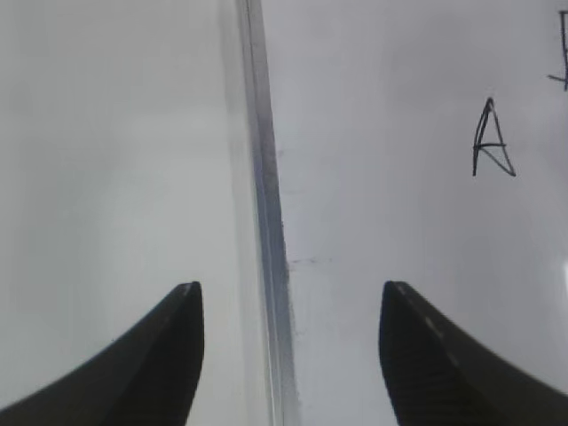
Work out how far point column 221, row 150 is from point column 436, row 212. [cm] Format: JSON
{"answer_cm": 16.1}
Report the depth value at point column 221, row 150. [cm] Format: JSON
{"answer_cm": 30.9}
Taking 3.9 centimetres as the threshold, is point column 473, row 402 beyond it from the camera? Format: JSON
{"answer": true}
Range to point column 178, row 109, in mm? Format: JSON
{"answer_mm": 311}
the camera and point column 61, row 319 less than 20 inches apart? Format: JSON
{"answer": true}
